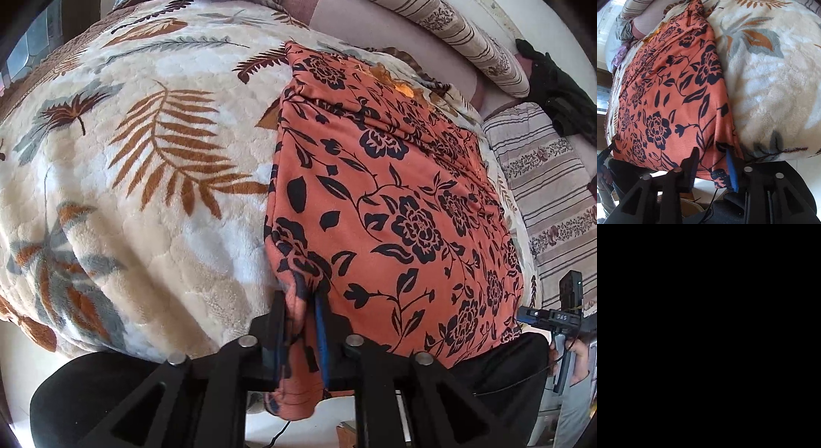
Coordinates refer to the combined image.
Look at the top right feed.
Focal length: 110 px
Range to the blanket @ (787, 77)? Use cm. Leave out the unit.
8.5
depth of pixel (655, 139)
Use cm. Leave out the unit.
17.8
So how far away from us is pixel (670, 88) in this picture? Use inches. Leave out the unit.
6.8
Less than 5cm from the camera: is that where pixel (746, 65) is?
no
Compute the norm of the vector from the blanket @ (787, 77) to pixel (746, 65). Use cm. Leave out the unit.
5.0
